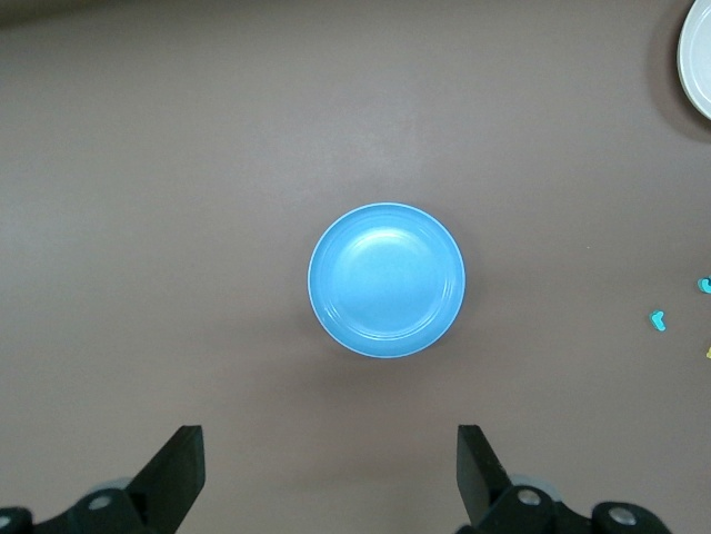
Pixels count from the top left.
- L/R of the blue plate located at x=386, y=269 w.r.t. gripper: right
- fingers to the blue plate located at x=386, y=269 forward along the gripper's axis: 40.0 cm
